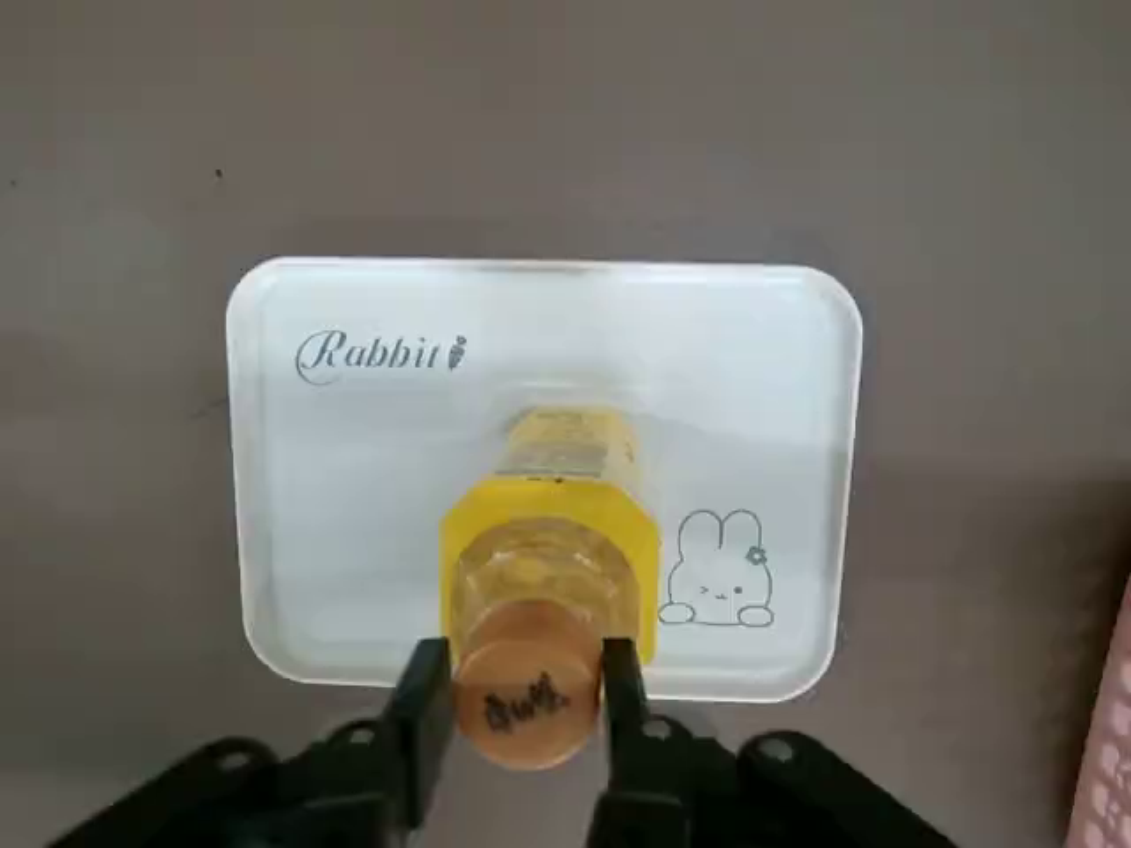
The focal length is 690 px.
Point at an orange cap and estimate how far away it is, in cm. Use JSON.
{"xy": [527, 675], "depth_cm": 13.3}
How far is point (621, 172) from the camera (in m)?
0.32
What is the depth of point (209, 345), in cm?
34.3
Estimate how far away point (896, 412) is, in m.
0.33
